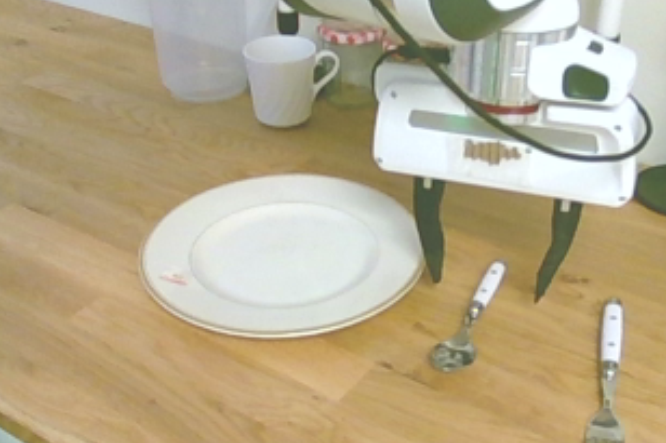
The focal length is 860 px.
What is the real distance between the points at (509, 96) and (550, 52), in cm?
3.8
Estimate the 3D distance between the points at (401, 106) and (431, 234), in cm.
10.9
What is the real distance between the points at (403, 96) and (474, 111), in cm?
5.5
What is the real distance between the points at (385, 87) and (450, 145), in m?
0.064
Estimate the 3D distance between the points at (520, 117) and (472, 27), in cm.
13.8
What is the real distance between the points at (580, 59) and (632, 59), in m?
0.047
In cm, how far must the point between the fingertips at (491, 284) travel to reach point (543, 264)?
5.5
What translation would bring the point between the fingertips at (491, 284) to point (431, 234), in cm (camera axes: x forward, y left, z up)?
-1.6, 5.2, 4.0
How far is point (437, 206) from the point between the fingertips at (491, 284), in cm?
8.4
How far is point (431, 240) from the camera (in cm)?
69.6
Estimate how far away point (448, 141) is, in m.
0.636
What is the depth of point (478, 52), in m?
0.567
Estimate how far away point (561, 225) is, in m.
0.645
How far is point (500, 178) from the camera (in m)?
0.636
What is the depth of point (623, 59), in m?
0.575
